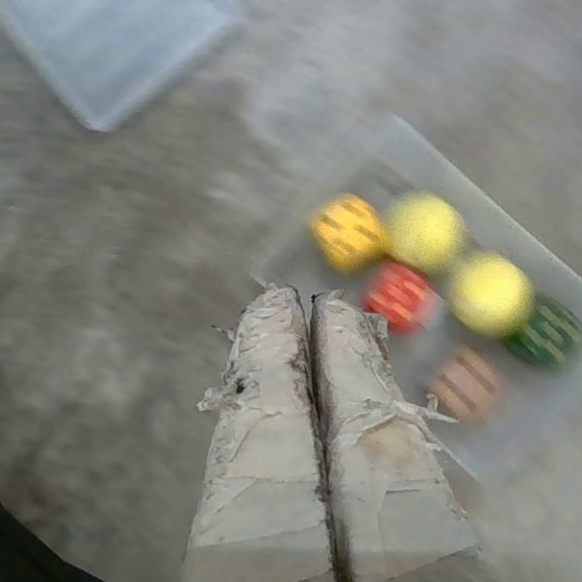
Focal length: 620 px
For the yellow die at (350, 234), the width is 5 cm.
The span of the red die at (397, 294) from edge to edge is 5 cm.
Straight-line distance, the yellow die at (350, 234) to the yellow-green tennis ball at (423, 219): 6 cm.
The span of the pinkish-brown die at (466, 386) from edge to edge is 5 cm.
The distance from the camera to the pinkish-brown die at (466, 386) is 51 cm.
The yellow-green tennis ball at (423, 219) is at a depth of 51 cm.
